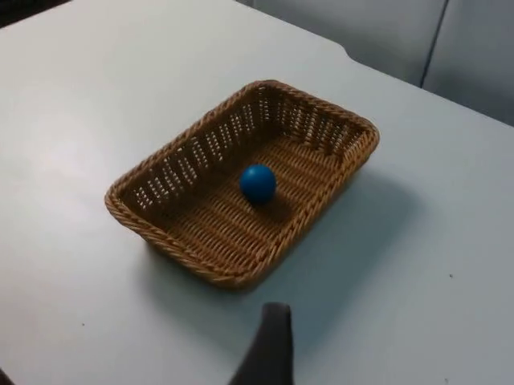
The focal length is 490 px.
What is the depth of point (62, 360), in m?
0.457
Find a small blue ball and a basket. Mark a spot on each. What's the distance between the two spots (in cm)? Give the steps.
Small blue ball: pixel (258, 182), depth ≈ 55.9 cm
Basket: pixel (181, 200), depth ≈ 58.7 cm
Difference in the image plane ≈ 9.5 cm
Depth difference = 58.7 - 55.9 = 2.8 cm
Distance = √(difference in the image plane² + depth difference²) = √(9.5² + 2.8²) = 9.9 cm
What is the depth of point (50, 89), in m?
0.752
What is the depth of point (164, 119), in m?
0.708
